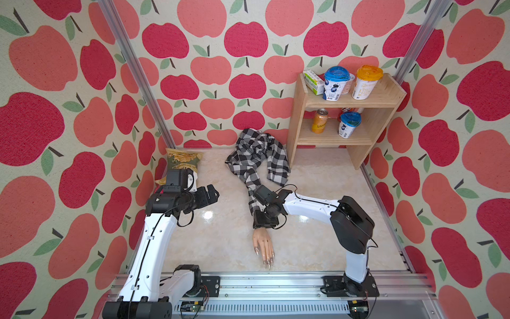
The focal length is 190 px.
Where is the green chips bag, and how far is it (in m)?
(177, 159), 1.068 m
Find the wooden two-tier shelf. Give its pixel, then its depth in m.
(345, 121), 0.918 m
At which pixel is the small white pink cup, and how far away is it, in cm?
(346, 89), 83.4 cm
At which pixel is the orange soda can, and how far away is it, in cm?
(319, 122), 94.2 cm
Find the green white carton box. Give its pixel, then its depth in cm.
(314, 82), 83.4 cm
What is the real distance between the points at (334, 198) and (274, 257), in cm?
43.7
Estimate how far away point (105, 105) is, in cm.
71.0
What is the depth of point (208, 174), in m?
1.118
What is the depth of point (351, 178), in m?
1.101
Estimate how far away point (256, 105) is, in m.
1.049
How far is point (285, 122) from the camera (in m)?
1.127
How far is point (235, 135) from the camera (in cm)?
119.7
